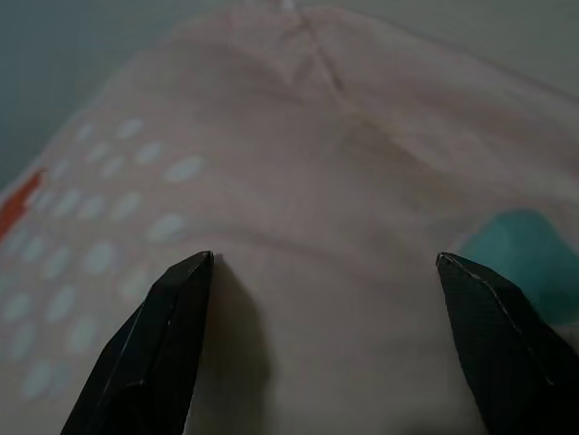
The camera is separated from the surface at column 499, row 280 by 87 millimeters.
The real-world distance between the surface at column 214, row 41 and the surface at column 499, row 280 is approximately 201 millimeters.
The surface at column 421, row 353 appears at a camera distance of 99 millimeters.
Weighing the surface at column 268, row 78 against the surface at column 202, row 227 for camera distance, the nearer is the surface at column 202, row 227.
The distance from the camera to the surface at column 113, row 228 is 140 millimeters.
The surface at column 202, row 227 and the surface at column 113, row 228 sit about 37 millimeters from each other.
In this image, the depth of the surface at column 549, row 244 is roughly 106 millimeters.
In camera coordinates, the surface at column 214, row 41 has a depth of 224 millimeters.
